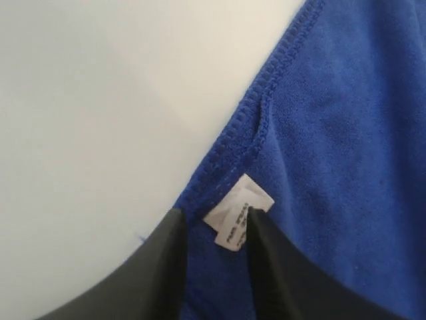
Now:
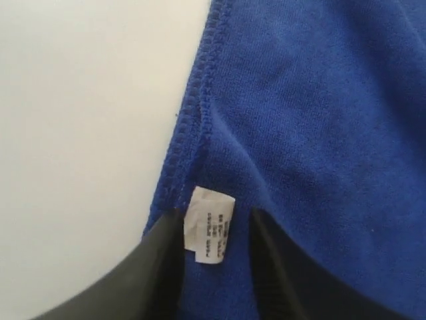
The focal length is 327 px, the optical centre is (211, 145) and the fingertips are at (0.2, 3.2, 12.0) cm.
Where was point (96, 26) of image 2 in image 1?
out of view
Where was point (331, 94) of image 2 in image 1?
[359, 139]
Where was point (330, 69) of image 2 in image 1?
[363, 118]
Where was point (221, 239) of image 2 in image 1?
[245, 231]
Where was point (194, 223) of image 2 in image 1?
[229, 206]
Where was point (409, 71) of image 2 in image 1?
[423, 145]
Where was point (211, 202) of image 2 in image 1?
[252, 194]
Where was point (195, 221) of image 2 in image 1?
[231, 205]
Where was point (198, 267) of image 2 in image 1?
[215, 248]
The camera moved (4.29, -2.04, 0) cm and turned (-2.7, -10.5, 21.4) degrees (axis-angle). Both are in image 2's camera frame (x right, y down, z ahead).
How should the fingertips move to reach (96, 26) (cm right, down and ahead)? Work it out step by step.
In image 1: out of view, so can't triangulate
Depth ≈ 14.2 cm
Right of the camera = (x - centre x) * depth / focal length = (96 - 211) * 14.2 / 327 = -5.0 cm
Down from the camera = (y - centre y) * depth / focal length = (26 - 145) * 14.2 / 327 = -5.2 cm
Offset = (right, down, depth) - fingertips = (-5.0, -5.2, 14.2) - (0.2, 3.2, 12.0) = (-5.2, -8.4, 2.2) cm
Would closing now pinch that exact spot? no
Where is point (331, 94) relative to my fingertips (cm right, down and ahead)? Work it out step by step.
In image 1: (359, 139)
Lens distortion: small
Corrected for the turn = (359, 139) rotated by (2.7, 10.5, -21.4) degrees = (421, 51)
Parallax in x = 421 - 331 = 90 px
Pixels from centre = 421 - 211 = 210 px
Depth = (focal length * move right - pixels from centre * move ahead) / parallax = (327 * 4.29 - 210 * 0) / 90 = (1402.83 - 0) / 90 = 1402.83 / 90 = 15.6 cm
Right of the camera = (x - centre x) * depth / focal length = (331 - 211) * 15.6 / 327 = 5.7 cm
Down from the camera = (y - centre y) * depth / focal length = (94 - 145) * 15.6 / 327 = -2.4 cm
Offset = (right, down, depth) - fingertips = (5.7, -2.4, 15.6) - (0.2, 3.2, 12.0) = (5.5, -5.6, 3.6) cm
Would closing now pinch that exact spot? no
